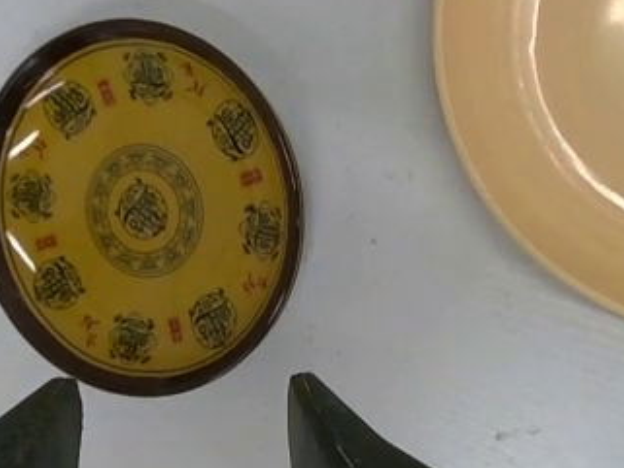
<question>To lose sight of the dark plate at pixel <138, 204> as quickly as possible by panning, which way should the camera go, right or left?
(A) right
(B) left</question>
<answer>(A) right</answer>
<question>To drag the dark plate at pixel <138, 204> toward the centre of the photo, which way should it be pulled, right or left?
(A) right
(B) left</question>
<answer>(A) right</answer>
